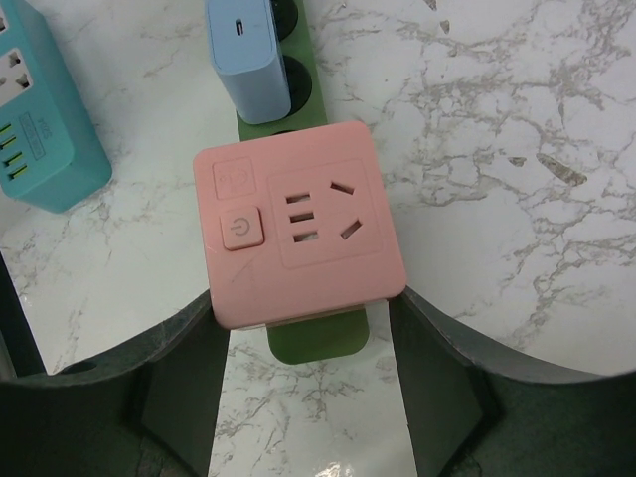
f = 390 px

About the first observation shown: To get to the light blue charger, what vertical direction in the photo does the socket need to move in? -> up
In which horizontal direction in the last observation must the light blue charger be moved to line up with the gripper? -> right
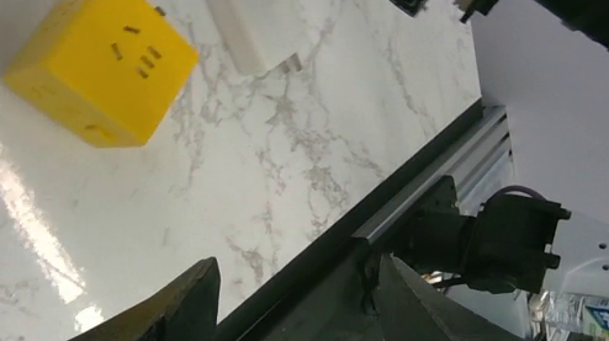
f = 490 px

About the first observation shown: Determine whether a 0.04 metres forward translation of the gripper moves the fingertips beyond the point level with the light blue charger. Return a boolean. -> False
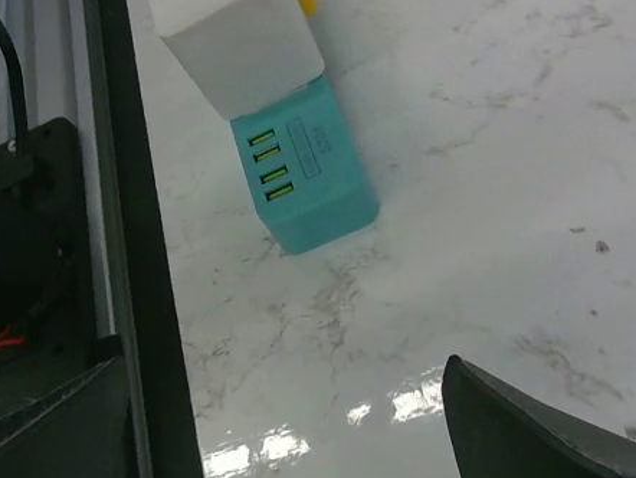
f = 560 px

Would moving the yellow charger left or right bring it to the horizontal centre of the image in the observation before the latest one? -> right
